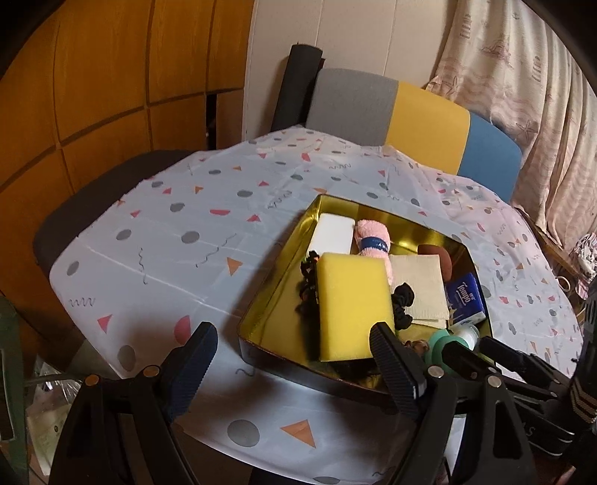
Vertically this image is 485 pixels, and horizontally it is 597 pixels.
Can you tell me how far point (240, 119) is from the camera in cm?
125.6

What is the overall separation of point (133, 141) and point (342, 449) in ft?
3.212

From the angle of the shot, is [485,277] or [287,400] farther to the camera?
[485,277]

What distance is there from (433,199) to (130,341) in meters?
0.794

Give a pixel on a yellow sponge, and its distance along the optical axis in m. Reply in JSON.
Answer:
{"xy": [353, 302], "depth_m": 0.198}

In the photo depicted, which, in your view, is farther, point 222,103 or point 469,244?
point 222,103

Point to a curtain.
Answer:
(522,75)

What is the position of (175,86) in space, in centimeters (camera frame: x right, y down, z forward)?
(-48.7, -72.5, 65.3)

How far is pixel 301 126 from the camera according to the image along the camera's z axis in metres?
0.980

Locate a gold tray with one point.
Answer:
[284, 276]

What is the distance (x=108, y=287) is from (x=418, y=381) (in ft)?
1.149

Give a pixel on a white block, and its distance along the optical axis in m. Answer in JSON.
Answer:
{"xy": [332, 233], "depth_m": 0.331}

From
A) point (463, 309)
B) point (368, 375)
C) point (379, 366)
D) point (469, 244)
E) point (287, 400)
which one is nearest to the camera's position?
point (379, 366)

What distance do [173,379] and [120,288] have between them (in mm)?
261

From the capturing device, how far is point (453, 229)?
1.505ft

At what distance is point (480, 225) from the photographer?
54.6cm

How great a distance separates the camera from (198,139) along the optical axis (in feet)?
3.184

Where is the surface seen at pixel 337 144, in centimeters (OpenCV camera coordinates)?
(15.6, -41.2, 72.7)

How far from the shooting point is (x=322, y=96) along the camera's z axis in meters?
0.864

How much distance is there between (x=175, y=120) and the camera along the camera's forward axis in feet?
2.502

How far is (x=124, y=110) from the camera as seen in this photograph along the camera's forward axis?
49.6 centimetres
